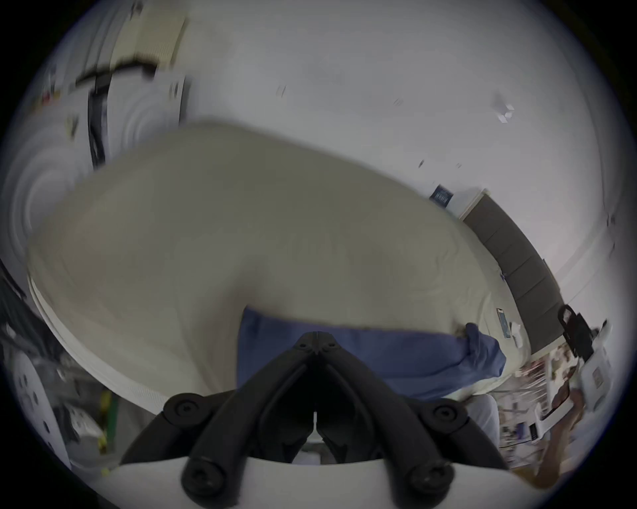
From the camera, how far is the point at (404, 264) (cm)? 43.3 cm.
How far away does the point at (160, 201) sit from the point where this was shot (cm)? 27.8 cm.
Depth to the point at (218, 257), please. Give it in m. 0.262 m.
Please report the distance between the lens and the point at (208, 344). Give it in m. 0.183 m.
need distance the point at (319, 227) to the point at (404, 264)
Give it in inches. 9.0 in.
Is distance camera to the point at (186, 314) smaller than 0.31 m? Yes.
